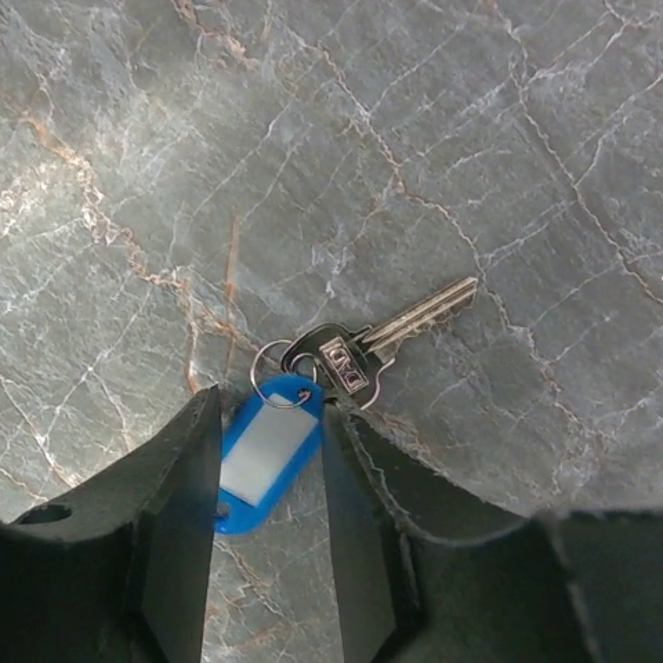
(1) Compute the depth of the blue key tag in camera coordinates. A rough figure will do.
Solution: Its depth is about 6 inches.
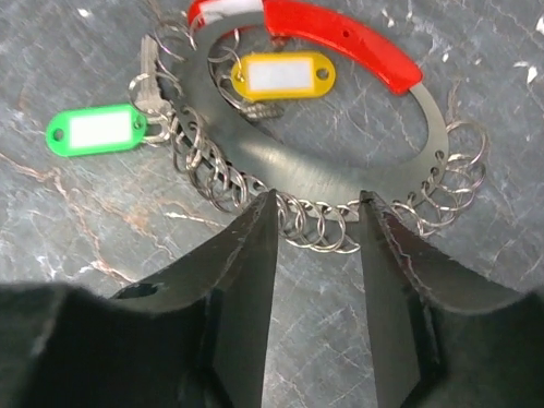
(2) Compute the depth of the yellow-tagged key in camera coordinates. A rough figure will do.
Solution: Its depth is about 9 inches.
